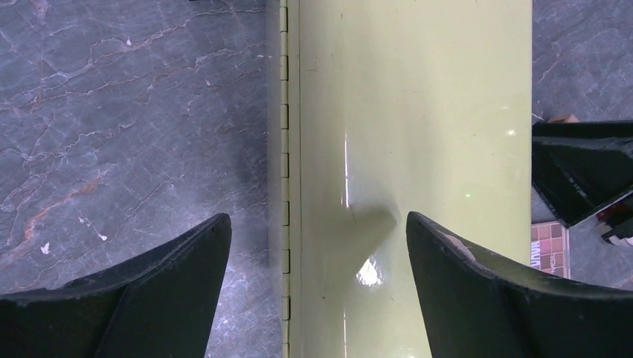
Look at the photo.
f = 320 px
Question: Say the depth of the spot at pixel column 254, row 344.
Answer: 0.337 m.

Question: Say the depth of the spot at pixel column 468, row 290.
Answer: 0.086 m.

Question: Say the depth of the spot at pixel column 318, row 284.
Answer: 0.148 m.

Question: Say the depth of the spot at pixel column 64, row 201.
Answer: 0.295 m.

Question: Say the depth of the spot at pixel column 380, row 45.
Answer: 0.150 m.

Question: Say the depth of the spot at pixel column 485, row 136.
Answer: 0.178 m.

